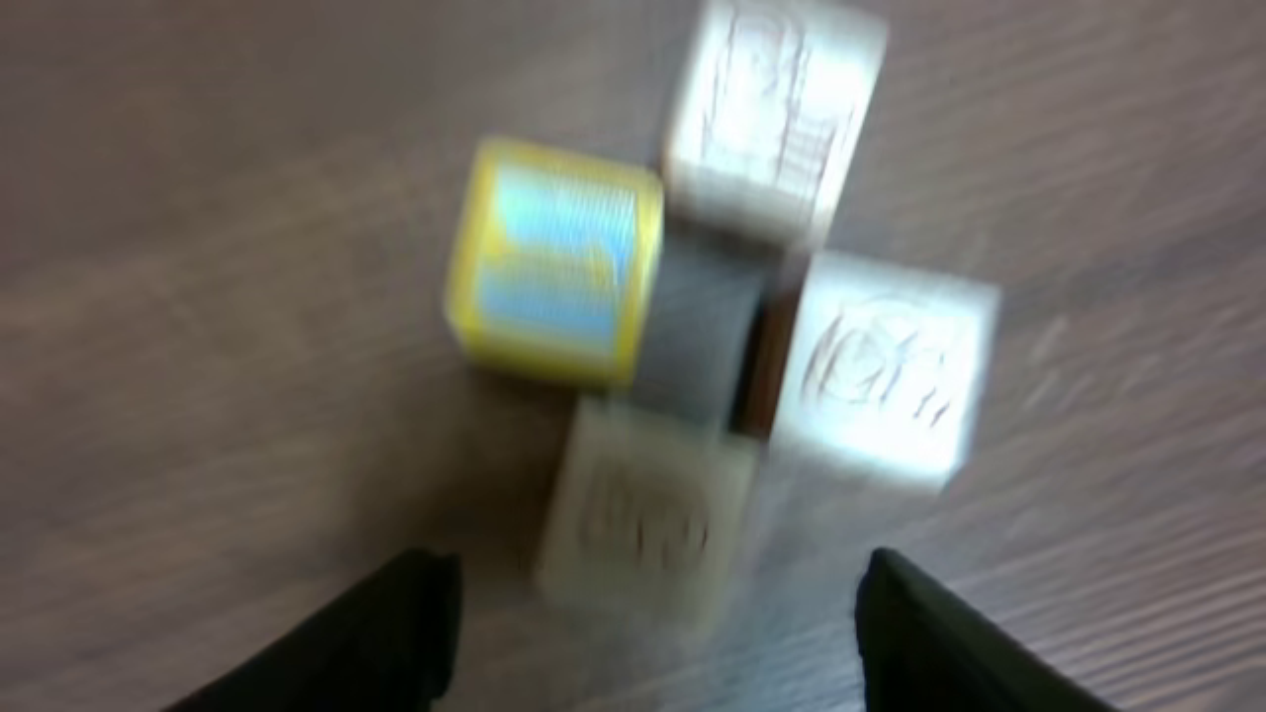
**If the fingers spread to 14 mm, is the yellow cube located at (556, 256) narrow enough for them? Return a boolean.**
False

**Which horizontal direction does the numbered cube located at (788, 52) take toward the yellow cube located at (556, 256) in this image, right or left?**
Left.

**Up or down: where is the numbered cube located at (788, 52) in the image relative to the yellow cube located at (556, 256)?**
Up.

